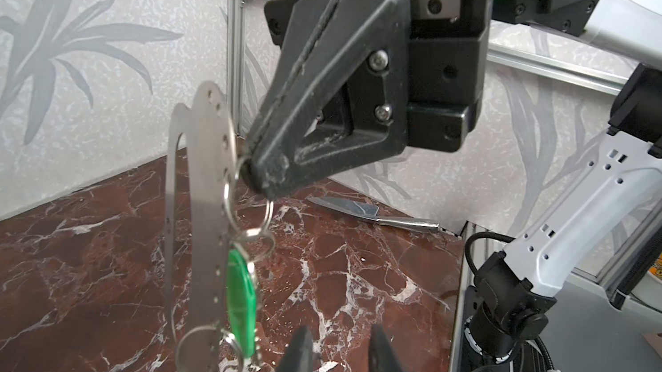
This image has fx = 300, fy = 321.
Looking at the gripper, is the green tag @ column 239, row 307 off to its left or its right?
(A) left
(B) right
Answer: (A)
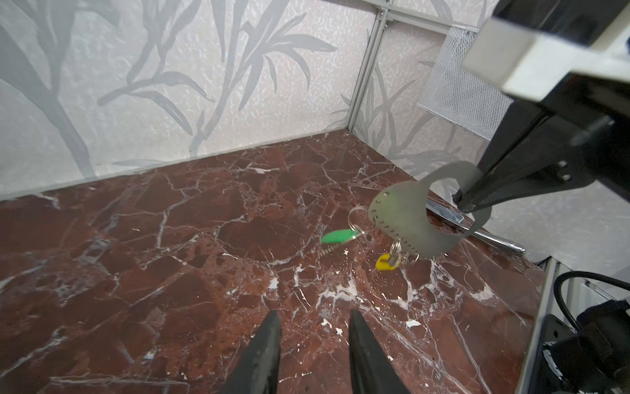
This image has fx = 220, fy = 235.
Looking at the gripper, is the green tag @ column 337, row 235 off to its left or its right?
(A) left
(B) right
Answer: (B)
